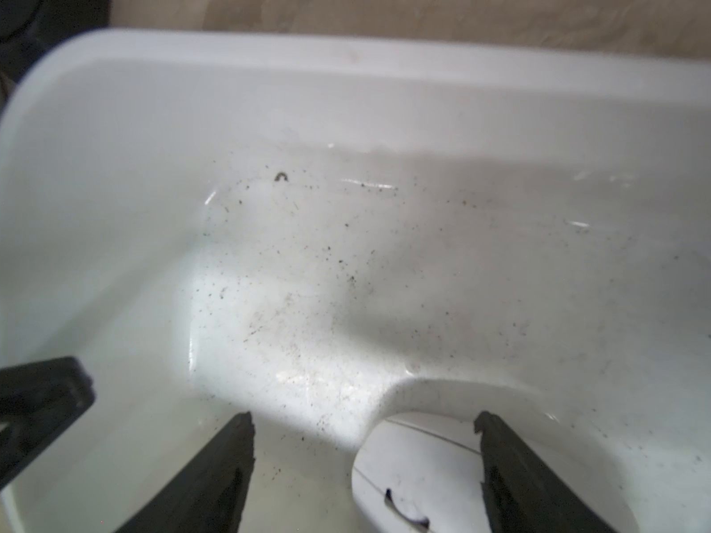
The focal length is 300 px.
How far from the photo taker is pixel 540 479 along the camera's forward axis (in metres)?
0.07

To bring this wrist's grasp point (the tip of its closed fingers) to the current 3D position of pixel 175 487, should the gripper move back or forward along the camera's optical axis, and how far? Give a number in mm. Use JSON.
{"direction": "back", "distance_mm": 28}

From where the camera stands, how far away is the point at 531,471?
6.9 cm

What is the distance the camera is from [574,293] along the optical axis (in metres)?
0.11

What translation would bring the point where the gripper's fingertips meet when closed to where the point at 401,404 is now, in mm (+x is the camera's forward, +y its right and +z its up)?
(33, 16, -5)

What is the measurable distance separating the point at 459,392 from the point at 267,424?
0.305ft

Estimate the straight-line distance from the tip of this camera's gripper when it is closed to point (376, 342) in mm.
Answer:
39

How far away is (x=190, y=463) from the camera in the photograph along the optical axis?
0.245 feet

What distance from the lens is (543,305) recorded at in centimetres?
10.9

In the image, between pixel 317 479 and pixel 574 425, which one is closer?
pixel 574 425

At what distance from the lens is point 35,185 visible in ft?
0.28

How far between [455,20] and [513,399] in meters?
0.14

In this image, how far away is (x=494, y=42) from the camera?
0.10 m

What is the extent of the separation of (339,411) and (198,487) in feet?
0.25

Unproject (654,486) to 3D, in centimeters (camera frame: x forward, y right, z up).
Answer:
(10.6, 10.9, -7.5)

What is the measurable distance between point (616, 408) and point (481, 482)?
59 mm

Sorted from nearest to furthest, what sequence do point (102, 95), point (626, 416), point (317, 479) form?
point (102, 95) < point (626, 416) < point (317, 479)

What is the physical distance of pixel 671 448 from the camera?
10.3cm

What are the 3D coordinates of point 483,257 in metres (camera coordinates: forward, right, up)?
(0.113, 0.049, 0.003)

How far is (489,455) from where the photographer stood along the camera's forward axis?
0.09 metres

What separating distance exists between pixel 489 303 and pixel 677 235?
0.06 meters

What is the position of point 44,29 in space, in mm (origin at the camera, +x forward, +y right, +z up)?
(130, -131, 93)

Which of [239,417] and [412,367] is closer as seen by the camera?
[239,417]

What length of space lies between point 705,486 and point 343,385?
135 mm

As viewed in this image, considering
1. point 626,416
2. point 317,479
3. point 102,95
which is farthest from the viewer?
point 317,479

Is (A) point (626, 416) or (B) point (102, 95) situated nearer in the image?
(B) point (102, 95)

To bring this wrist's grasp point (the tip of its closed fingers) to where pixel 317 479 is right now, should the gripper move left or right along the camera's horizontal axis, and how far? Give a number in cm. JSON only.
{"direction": "left", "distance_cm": 2.2}
